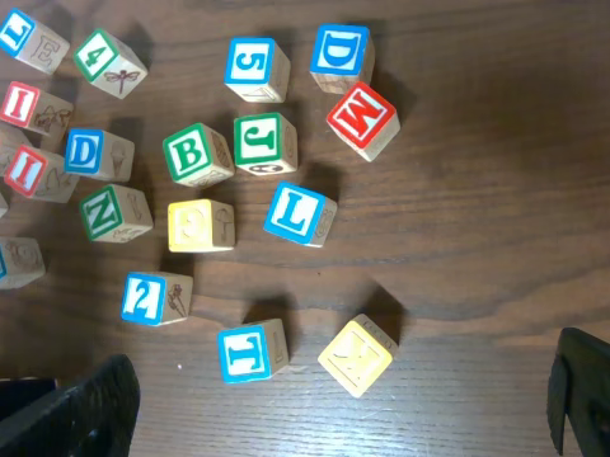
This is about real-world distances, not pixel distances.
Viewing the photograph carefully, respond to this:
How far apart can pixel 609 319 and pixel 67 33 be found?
16.95 inches

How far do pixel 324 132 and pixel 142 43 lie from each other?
16.4 centimetres

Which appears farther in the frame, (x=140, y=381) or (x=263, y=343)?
(x=140, y=381)

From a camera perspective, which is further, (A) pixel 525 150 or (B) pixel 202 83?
(B) pixel 202 83

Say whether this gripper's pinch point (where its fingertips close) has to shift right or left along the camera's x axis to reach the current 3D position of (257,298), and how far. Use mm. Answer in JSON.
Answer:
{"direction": "left", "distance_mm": 36}

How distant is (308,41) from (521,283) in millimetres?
204

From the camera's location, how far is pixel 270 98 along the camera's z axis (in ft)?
0.886

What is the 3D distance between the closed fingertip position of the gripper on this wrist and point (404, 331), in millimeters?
157

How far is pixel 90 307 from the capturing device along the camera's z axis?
1.022 feet

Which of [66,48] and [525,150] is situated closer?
[525,150]

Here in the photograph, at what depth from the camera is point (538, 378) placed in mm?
216

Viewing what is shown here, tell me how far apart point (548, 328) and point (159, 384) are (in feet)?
0.816

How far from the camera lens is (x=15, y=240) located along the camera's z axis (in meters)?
0.316

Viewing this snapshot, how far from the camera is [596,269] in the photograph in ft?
0.695

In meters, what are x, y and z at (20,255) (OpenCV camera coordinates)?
(-0.207, 0.020, 0.314)

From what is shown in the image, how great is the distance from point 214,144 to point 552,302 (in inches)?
8.70

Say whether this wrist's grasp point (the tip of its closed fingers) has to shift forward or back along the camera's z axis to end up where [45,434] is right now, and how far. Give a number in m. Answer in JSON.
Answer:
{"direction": "back", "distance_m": 0.029}

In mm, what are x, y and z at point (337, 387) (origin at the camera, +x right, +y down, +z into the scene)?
(20, 97, 250)

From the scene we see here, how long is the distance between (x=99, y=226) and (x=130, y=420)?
0.702ft

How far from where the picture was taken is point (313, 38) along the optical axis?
27.5cm

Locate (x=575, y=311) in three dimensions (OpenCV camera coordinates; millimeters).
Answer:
(147, 45, 213)

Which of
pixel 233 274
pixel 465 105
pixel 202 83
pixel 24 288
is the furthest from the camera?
pixel 24 288

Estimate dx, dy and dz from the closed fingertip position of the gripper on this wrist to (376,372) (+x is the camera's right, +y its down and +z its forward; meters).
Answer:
(0.032, 0.041, 0.119)

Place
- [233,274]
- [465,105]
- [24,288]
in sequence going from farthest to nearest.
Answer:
[24,288] > [233,274] > [465,105]

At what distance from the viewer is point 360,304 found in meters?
0.250

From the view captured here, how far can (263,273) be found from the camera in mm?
271

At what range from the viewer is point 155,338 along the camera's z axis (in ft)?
0.958
